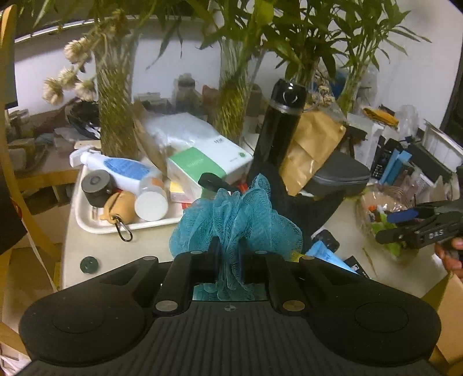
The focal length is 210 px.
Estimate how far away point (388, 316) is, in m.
0.04
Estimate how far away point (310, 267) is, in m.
0.09
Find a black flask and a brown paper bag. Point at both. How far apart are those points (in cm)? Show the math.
Black flask: at (286, 102), depth ≈ 33.1 cm
Brown paper bag: at (317, 136), depth ≈ 43.7 cm
Difference in the image plane ≈ 10.3 cm
Depth difference = 43.7 − 33.1 = 10.6 cm
Total distance = √(difference in the image plane² + depth difference²) = √(10.3² + 10.6²) = 14.8 cm
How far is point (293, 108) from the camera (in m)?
0.34
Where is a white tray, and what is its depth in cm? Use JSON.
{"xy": [87, 216], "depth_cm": 31.0}
